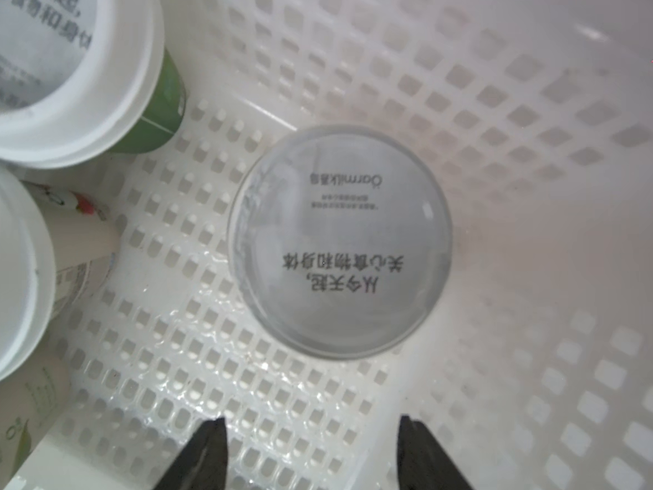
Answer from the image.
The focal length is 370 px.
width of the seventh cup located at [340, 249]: 7.0 cm
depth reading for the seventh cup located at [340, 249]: 11.6 cm
